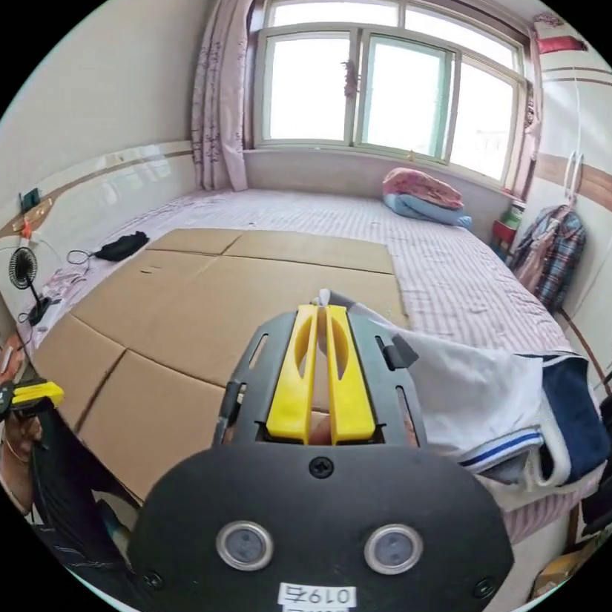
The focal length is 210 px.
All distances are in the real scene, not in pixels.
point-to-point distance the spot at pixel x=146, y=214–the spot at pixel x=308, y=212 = 1.47 meters
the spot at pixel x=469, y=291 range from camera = 0.73 meters
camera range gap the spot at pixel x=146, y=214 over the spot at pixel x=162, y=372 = 1.03 meters
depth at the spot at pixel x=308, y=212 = 1.46 meters
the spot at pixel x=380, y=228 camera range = 1.25 meters
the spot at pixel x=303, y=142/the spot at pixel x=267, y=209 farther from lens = the spot at pixel x=303, y=142
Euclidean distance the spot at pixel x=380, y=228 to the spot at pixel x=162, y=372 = 1.35 meters
